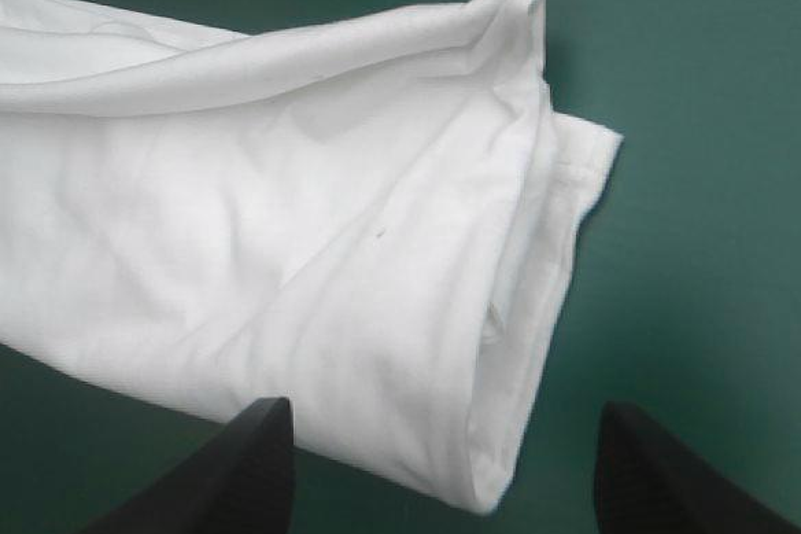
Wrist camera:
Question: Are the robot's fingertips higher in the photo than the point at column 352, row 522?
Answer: Yes.

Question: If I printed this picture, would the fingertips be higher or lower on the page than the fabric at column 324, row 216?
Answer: Lower.

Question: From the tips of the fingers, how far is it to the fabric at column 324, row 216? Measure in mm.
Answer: About 145 mm.

